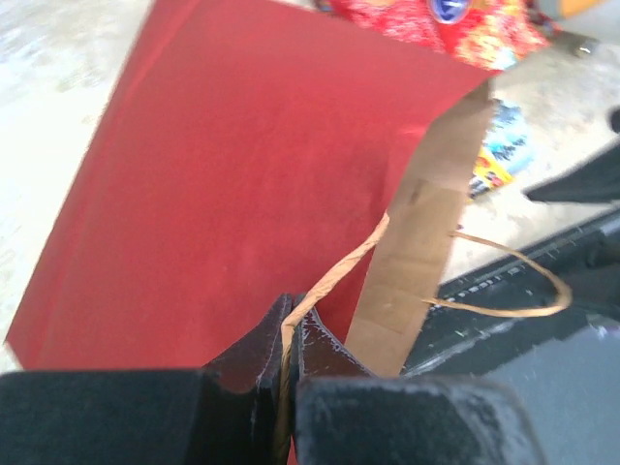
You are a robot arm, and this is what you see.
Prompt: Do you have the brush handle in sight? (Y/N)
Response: N

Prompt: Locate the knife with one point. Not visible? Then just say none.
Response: none

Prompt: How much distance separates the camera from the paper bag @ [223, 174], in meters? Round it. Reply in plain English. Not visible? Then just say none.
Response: Somewhere near 0.20 meters.

